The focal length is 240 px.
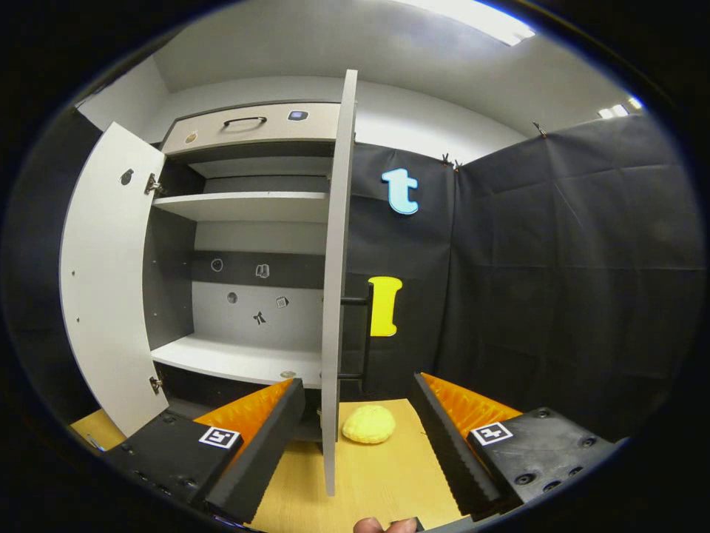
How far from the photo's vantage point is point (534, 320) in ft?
2.231

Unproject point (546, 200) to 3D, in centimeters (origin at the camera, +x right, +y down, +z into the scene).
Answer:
(73.8, -29.3, 66.4)

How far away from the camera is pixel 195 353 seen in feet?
1.654

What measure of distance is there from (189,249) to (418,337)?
1.122 m

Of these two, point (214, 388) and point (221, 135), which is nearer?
point (221, 135)

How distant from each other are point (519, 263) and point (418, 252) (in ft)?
1.667

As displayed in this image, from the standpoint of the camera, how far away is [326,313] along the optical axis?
0.675 ft

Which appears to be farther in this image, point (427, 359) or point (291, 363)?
point (427, 359)

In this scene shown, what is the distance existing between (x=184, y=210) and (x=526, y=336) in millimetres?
1236

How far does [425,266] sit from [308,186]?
733mm

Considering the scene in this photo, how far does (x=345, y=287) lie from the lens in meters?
1.080

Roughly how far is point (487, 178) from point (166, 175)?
51.72 inches

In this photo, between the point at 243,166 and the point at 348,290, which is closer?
the point at 243,166

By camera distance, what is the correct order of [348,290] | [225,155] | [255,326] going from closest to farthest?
[225,155], [255,326], [348,290]

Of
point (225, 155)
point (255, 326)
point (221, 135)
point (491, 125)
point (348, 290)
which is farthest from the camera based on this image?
point (491, 125)

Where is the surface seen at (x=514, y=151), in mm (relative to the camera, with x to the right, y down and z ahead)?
(747, -619, 803)

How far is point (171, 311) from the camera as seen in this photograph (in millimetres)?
545

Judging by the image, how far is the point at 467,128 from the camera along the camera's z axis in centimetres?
137.1

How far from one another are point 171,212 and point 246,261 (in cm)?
31.3

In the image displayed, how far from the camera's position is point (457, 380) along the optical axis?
99.6 cm

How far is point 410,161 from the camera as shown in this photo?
1.183 meters

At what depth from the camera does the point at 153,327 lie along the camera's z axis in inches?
17.25

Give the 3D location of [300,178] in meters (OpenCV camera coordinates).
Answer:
(-0.181, -0.337, 0.730)
